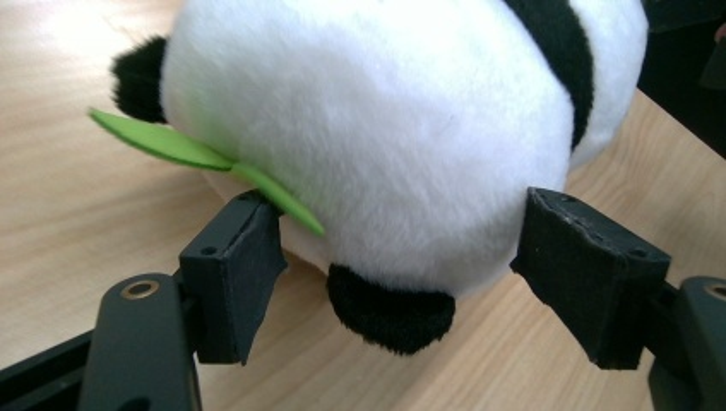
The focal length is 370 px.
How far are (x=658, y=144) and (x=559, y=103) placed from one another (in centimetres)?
35.6

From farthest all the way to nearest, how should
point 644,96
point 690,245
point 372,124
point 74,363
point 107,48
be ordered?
point 644,96, point 690,245, point 107,48, point 372,124, point 74,363

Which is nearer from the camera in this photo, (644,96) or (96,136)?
(96,136)

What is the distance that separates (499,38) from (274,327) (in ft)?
0.429

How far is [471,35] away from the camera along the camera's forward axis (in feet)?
0.356

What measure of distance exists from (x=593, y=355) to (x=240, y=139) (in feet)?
0.329

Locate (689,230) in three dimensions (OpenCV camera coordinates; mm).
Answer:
(272, 20, 308)

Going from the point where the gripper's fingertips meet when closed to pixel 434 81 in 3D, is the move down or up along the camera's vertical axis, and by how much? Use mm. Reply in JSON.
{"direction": "up", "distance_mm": 36}

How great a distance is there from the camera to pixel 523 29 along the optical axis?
11.6 centimetres

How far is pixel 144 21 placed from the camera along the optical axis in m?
0.218

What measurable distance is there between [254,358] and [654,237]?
11.90 inches

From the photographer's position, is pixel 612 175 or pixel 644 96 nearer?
pixel 612 175

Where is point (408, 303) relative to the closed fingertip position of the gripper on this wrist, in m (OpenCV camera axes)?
(0.004, 0.028, 0.001)

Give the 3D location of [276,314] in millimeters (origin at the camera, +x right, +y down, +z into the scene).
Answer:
(-35, 44, 152)

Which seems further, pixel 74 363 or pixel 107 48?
pixel 107 48

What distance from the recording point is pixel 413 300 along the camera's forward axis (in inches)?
4.50

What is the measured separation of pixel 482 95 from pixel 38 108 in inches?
7.43

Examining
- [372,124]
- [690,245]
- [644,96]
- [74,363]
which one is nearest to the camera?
[74,363]

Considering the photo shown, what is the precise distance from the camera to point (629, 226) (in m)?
0.277

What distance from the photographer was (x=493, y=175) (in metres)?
0.106

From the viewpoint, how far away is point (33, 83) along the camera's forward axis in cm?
17.1

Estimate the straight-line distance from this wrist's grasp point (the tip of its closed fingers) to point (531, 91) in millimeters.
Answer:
56

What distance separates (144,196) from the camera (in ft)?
0.523

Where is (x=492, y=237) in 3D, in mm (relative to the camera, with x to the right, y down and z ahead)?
(35, 8, 100)

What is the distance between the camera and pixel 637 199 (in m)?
0.303

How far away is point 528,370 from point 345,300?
12.0cm

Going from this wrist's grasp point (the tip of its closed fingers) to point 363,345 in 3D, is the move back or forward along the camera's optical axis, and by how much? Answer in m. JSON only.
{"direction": "forward", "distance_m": 0.046}
